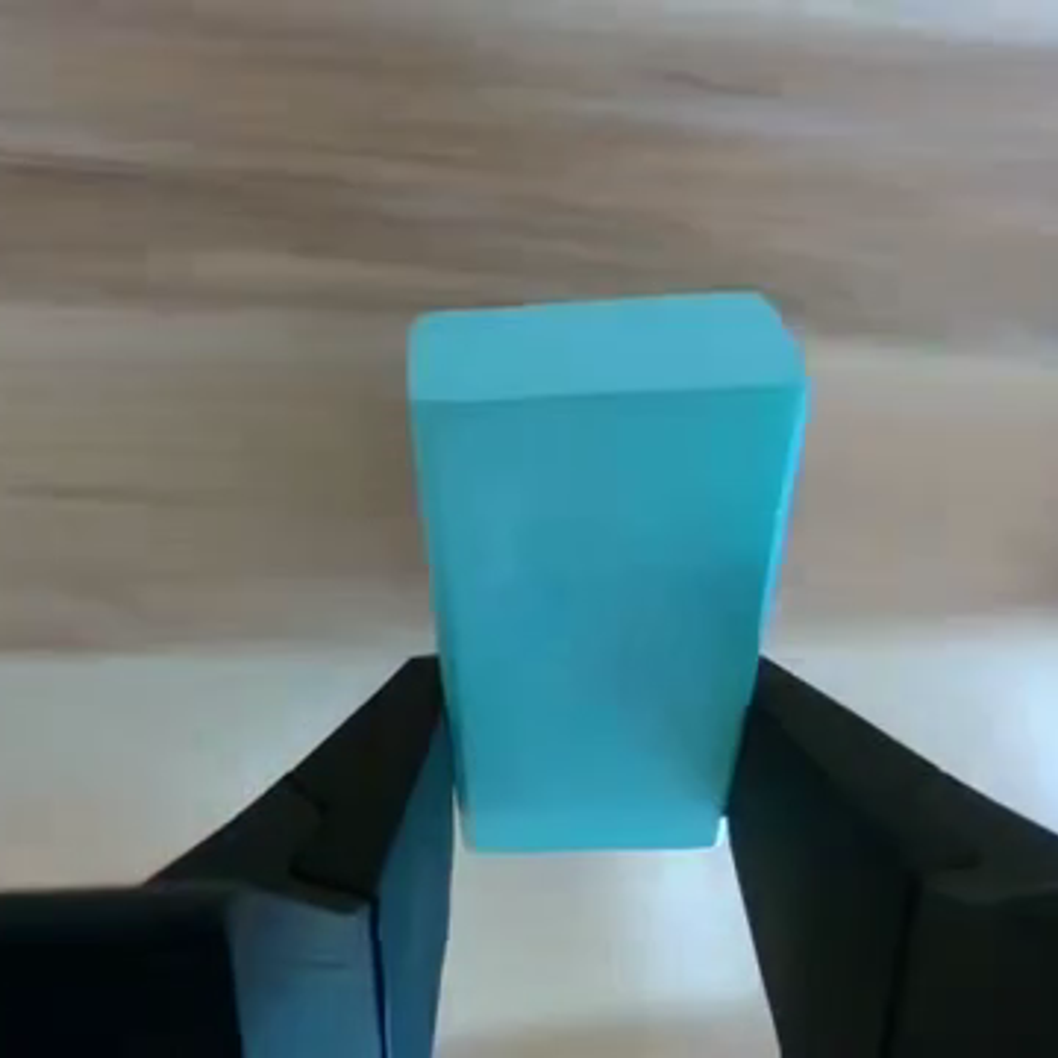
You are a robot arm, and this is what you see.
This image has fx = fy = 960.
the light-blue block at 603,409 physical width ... 2.7cm
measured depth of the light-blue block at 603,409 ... 6.7cm
